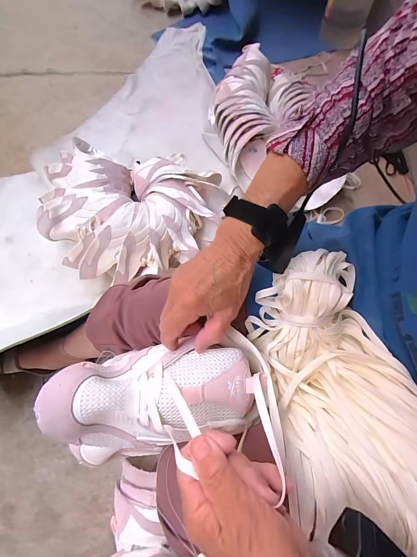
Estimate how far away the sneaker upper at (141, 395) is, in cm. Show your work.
Opposite edges: (36, 423), (250, 375)
Real size ≈ 22.1 cm
Apparent size = sqrt((250 - 36)^2 + (423 - 375)^2) = 219 px
Focal length ≈ 280 px
Depth = focal length * real size / apparent size = 280 * 22.1 / 219 = 28.3 cm
